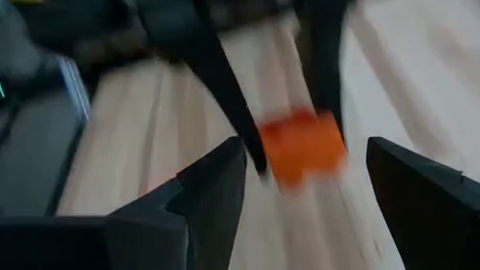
**Question:** How far are the tips of the gripper jaws from the brick located at x=300, y=145 (cm)? Round it. Use a full sentence.
**Answer:** The Euclidean distance from the gripper fingertips to the brick located at x=300, y=145 is 3 cm.

